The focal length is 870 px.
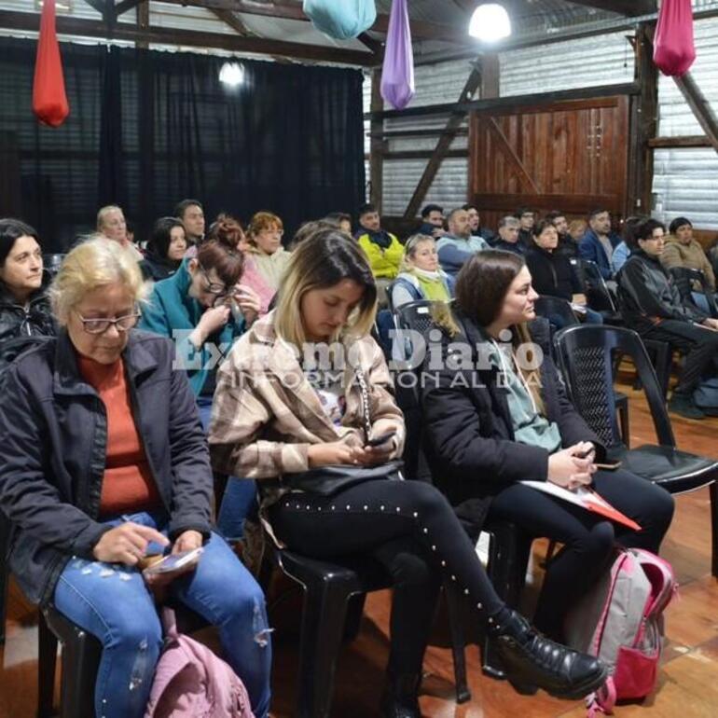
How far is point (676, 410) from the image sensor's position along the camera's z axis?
511 centimetres

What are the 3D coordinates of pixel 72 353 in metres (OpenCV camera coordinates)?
(-0.59, -0.01, 1.80)

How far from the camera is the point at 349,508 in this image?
1905 millimetres

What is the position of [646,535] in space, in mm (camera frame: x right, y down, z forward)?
(770, 473, 2340)

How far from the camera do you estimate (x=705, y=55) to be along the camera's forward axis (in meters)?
7.33

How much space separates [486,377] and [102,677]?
1222mm

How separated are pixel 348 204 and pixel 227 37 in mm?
2320

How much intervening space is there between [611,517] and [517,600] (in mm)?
340

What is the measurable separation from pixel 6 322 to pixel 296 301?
979mm

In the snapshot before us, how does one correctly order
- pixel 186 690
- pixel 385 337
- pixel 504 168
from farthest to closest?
pixel 504 168 → pixel 385 337 → pixel 186 690

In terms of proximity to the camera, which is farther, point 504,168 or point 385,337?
point 504,168

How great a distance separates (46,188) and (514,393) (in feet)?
23.7

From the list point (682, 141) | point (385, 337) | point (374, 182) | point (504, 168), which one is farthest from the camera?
point (374, 182)

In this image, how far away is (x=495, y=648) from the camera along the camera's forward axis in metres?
1.90

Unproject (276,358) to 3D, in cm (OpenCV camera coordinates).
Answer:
(-19, 0, 200)

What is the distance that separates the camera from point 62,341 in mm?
1812

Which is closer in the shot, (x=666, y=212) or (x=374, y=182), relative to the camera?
(x=666, y=212)

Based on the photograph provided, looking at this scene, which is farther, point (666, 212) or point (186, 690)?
point (666, 212)

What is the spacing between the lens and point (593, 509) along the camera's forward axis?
2133 mm

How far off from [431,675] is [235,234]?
5.33 ft

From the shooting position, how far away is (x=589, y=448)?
7.58ft

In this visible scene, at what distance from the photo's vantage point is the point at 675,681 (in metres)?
2.23

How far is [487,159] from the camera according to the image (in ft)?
30.3
